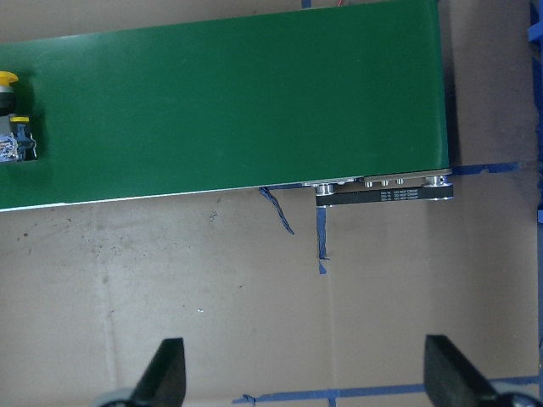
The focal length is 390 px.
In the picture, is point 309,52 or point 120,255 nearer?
point 309,52

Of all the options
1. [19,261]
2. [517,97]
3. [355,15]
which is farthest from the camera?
[19,261]

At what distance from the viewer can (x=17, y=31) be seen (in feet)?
1.398

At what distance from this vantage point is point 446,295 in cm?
43.7

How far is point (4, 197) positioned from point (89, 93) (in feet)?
0.414

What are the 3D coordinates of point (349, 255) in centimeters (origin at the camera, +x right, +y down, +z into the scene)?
(8.4, 5.8, 43.6)

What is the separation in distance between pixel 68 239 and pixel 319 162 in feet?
0.967

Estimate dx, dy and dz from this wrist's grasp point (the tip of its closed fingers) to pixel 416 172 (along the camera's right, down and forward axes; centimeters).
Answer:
(11.5, -8.5, 19.1)

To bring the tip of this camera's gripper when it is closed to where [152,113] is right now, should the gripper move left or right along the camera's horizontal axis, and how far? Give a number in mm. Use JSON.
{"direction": "left", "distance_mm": 122}

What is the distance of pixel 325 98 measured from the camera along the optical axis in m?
0.354

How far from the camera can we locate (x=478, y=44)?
1.361 ft

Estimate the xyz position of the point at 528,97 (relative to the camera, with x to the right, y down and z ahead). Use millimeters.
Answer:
(271, -113, 418)

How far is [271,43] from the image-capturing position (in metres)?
0.351

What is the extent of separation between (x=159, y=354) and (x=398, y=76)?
311mm

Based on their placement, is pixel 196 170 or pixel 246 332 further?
pixel 246 332

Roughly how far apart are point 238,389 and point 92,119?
0.328 meters

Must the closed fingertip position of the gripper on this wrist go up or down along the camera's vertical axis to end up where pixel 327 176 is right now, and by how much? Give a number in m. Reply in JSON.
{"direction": "up", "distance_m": 0.082}

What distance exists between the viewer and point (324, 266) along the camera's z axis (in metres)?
0.437

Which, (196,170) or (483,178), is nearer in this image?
(196,170)

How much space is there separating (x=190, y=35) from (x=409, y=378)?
1.398 feet

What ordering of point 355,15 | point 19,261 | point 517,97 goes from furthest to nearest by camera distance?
point 19,261 → point 517,97 → point 355,15

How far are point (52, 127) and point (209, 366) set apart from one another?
0.984 ft

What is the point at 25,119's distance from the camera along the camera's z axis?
0.358 m

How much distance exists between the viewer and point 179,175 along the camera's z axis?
0.361m

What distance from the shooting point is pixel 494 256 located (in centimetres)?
43.2

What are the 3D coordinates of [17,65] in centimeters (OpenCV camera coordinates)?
(-23.4, -12.6, 35.8)

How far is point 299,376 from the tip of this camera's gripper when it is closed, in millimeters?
319
